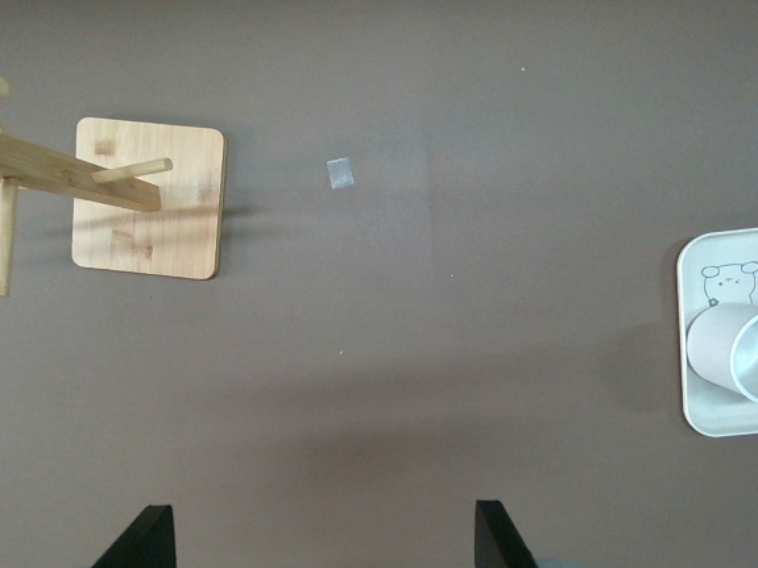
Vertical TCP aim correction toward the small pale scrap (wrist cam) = up
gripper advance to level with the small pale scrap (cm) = 40.0
